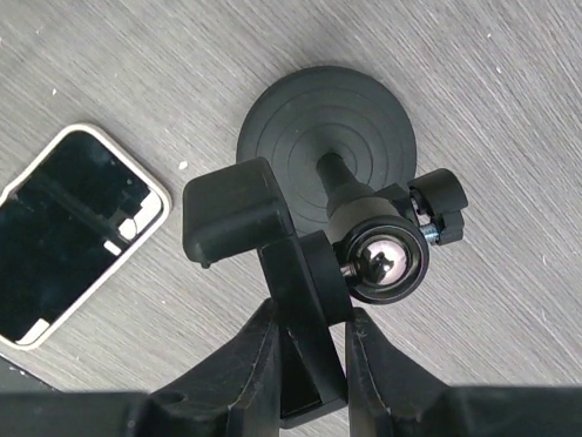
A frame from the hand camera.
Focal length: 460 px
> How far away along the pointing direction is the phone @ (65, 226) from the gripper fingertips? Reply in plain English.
The phone @ (65, 226) lies ahead of the gripper tips, along the gripper axis, by 110 millimeters.
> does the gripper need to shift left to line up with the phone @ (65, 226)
yes
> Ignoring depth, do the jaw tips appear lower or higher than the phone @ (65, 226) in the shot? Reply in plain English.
The jaw tips are lower in the shot.
